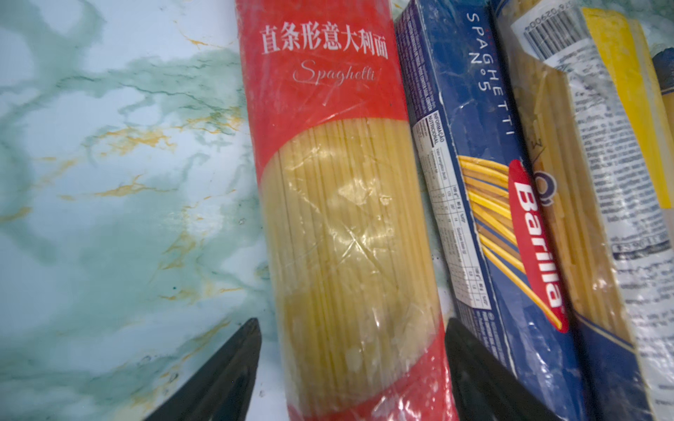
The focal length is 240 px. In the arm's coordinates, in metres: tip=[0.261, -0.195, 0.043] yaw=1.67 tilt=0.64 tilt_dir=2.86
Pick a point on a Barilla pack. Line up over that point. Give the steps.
Barilla pack: pixel (506, 278)
Spot straight below the gripper: (346, 326)
Error right in the picture ≈ 0.079 m
Error up in the picture ≈ 0.015 m
Picture right, in the arm's axes = (cos(yaw), sin(yaw)) = (cos(1.67), sin(1.67)) = (-0.099, 0.995)
Picture up, in the arm's axes = (-sin(yaw), cos(yaw)) = (-0.995, -0.099)
Move = error right · picture right + error up · picture up = 0.079 · (-0.099, 0.995) + 0.015 · (-0.995, -0.099) = (-0.023, 0.077) m
Goal = tip + move = (0.261, -0.195) + (-0.023, 0.077) = (0.238, -0.118) m
Distance to move = √((-0.023)² + 0.077²) = 0.080 m
Lined up already (within 0.02 m)? 0.080 ≥ 0.02, so no
